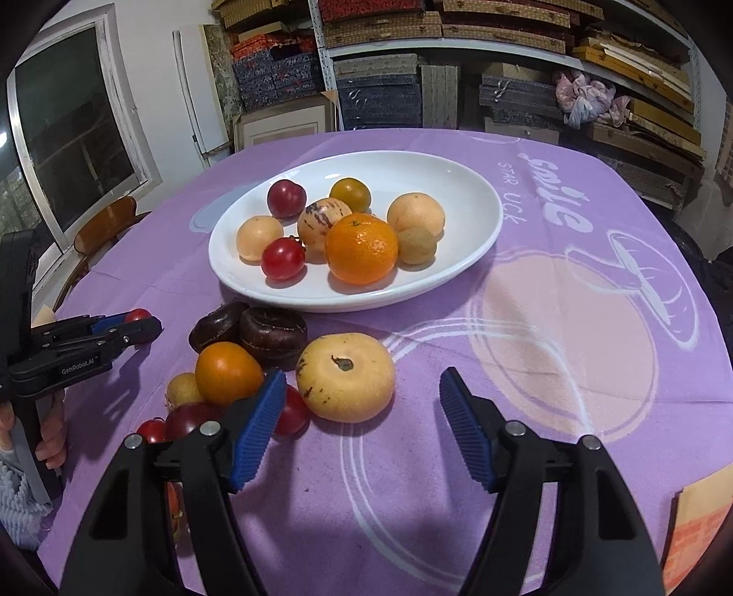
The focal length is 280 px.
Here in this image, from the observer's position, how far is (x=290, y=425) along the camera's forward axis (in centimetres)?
12.3

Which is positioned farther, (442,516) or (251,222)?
(251,222)

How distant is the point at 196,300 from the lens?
0.221 m

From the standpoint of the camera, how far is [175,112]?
94.7 centimetres

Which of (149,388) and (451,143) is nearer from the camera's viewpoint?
(149,388)

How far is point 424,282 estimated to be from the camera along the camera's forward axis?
0.146m

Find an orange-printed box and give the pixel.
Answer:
[697, 527]

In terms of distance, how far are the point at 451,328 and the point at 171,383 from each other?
6.94 inches

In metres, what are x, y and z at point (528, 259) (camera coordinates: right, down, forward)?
(0.137, -0.034, 0.200)

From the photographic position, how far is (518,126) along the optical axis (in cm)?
89.3

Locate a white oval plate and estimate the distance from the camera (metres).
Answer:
(458,184), 0.251 metres

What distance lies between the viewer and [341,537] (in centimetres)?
9.5

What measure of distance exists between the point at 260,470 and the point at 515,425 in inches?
4.85

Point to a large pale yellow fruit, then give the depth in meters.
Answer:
(346, 377), 0.117 meters

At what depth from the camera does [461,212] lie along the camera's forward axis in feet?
0.766

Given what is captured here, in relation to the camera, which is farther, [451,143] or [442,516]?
[451,143]

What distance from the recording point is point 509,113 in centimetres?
87.3

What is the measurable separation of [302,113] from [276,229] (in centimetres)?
125.0

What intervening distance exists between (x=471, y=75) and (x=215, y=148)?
1.383 m

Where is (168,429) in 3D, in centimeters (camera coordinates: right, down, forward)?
(-9.7, 6.5, 10.6)
